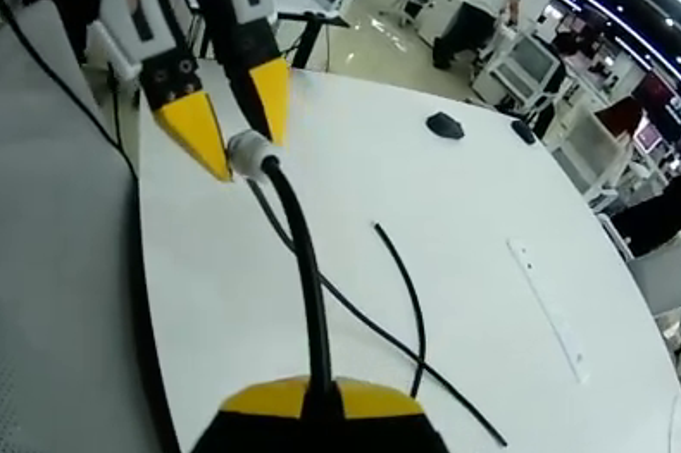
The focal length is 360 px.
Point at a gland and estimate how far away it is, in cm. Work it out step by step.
Pixel: (243, 157)
Opposite edges: (232, 172), (266, 138)
Span in the image = sqrt((266 - 232)^2 + (172 - 138)^2) = 48 px
True span ≈ 2.2 cm
Distance = focal length * true span / span in the image = 360 * 2.2 / 48 = 16.5 cm
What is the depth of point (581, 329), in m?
0.53
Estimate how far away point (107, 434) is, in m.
0.19
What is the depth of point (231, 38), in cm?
14.7
